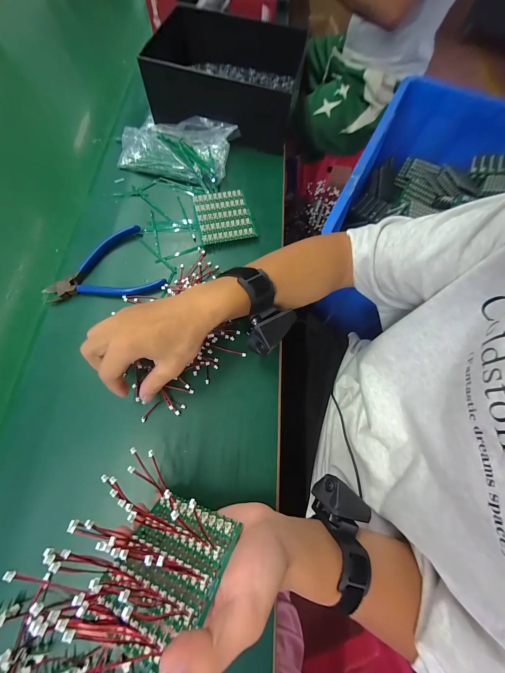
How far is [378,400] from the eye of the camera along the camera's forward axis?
13.28 inches

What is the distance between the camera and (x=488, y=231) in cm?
20.9

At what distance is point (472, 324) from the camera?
0.232 meters

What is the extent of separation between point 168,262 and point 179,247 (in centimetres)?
2.9

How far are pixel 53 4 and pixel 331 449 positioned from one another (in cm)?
150.3

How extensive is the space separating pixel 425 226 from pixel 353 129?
80.4cm

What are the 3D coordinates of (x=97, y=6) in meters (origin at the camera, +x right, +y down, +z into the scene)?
(-0.497, -1.059, 0.773)

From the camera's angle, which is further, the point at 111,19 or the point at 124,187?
the point at 111,19

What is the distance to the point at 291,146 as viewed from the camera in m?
0.829

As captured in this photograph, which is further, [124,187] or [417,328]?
[124,187]

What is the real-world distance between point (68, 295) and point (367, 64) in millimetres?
1027

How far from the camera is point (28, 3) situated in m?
0.773

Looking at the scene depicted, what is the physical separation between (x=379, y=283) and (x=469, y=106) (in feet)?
2.265

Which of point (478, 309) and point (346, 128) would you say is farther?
point (346, 128)

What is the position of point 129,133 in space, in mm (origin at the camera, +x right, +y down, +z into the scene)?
(-199, -330, 390)

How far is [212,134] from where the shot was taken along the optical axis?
40.0cm

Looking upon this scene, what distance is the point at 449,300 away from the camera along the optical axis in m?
0.237

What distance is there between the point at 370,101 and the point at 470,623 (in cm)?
111.8

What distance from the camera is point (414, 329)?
27.9 centimetres

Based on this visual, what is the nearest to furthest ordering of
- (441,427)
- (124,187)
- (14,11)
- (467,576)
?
(467,576) → (441,427) → (124,187) → (14,11)

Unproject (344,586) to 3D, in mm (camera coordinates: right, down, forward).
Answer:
(77, 209, 201)

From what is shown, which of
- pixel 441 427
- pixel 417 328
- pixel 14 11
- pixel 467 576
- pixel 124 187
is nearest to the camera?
pixel 467 576

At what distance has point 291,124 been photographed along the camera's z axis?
801mm
